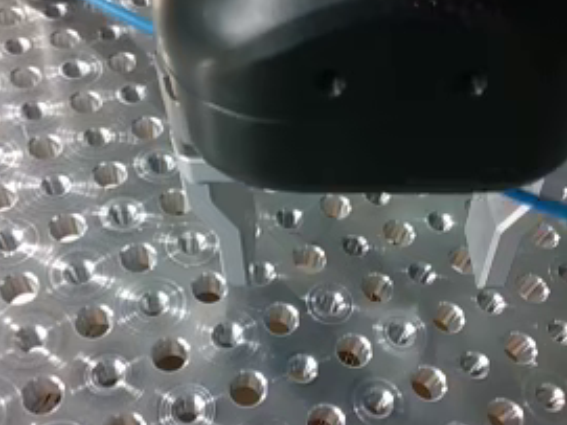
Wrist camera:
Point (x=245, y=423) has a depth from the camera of 14.5 centimetres.
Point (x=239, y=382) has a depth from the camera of 15.2 centimetres.
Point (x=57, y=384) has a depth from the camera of 14.6 centimetres.
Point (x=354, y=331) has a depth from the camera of 16.1 centimetres.
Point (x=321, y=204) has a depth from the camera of 18.4 centimetres.
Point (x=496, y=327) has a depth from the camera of 16.6 centimetres.
